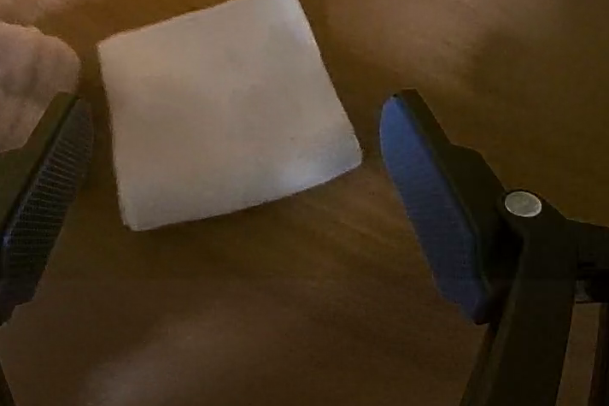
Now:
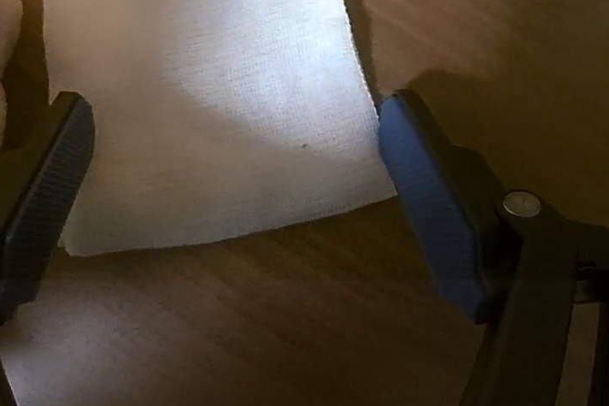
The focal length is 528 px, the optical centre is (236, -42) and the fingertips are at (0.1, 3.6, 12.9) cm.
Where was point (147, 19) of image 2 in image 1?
[173, 61]
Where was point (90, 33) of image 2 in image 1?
[134, 75]
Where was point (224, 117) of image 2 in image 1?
[233, 124]
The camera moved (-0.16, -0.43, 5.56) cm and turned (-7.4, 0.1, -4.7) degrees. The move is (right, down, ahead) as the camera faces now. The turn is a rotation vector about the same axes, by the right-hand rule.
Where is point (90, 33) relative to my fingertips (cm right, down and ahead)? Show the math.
In image 1: (134, 75)
Lens distortion: small
With the camera's turn undone = (134, 75) rotated by (7.4, -0.1, 4.7) degrees = (129, -3)
Parallax in x = 129 − 90 = 39 px
Pixels from centre = 129 − 236 = -107 px
Depth = (focal length × move right − pixels from centre × move ahead) ÷ parallax = (528 × (-0.16) − (-107) × 5.56) ÷ 39 = (-84.48 − (-594.92)) ÷ 39 = 510.44 ÷ 39 = 13.1 cm
Right of the camera ≈ -3.8 cm
Down from the camera ≈ 1.9 cm
From the fingertips = (right, down, depth) − fingertips = (-3.8, 1.9, 13.1) − (0.1, 3.6, 12.9) = (-3.9, -1.7, 0.2) cm
If I closed now, would that point be between the fingertips? maybe
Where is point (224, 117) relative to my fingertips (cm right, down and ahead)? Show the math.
In image 1: (233, 124)
Lens distortion: small
With the camera's turn undone = (233, 124) rotated by (7.4, -0.1, 4.7) degrees = (222, 51)
Parallax in y = 51 − 117 = -66 px
Pixels from centre = 51 − (-42) = 93 px
Depth = (focal length × move down − pixels from centre × move ahead) ÷ parallax = (528 × (-0.43) − 93 × 5.56) ÷ (-66) = (-227.04 − 517.08) ÷ (-66) = -744.12 ÷ (-66) = 11.3 cm
Right of the camera = (x − centre x) × depth ÷ focal length = (224 − 236) × 11.3 ÷ 528 = -0.3 cm
Down from the camera = (y − centre y) × depth ÷ focal length = (117 − (-42)) × 11.3 ÷ 528 = 3.4 cm
From the fingertips = (right, down, depth) − fingertips = (-0.3, 3.4, 11.3) − (0.1, 3.6, 12.9) = (-0.4, -0.2, -1.6) cm
If I closed now, would that point be between the fingertips? yes
